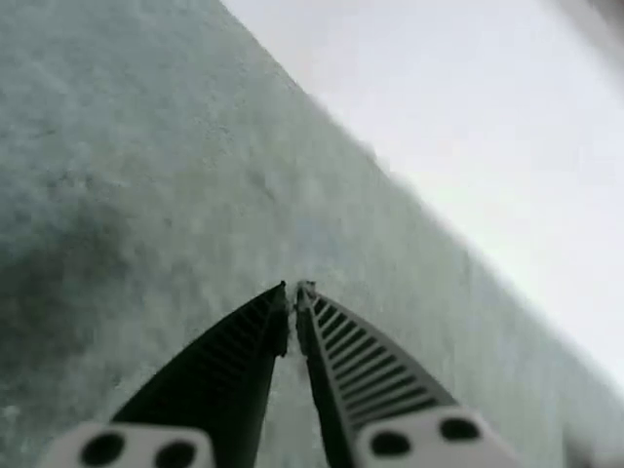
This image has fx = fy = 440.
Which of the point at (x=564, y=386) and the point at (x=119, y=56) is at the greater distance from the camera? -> point at (x=564, y=386)
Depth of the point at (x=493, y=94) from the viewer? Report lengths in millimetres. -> 422
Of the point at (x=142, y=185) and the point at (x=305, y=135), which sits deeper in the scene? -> point at (x=305, y=135)
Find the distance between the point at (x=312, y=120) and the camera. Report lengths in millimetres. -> 456
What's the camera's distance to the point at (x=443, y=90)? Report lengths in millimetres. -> 437
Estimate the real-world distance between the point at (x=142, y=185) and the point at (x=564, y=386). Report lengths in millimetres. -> 457
